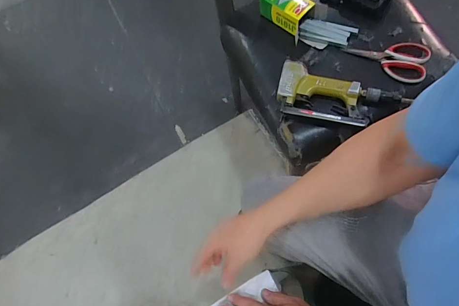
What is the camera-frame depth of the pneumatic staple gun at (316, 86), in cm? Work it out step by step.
Edges: (280, 103), (368, 119)
Physical size parallel to the image plane ≈ 19.1 cm
Size in pixels = sqrt((368 - 280)^2 + (119 - 103)^2) = 89 px
Focal length ≈ 310 px
Depth = focal length * physical size / size in pixels = 310 * 19.1 / 89 = 66.5 cm
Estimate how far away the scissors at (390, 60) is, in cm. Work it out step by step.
Edges: (344, 51), (431, 51)
Physical size parallel to the image plane ≈ 19.5 cm
Size in pixels = 431 - 344 = 87 px
Depth = focal length * physical size / size in pixels = 310 * 19.5 / 87 = 69.5 cm
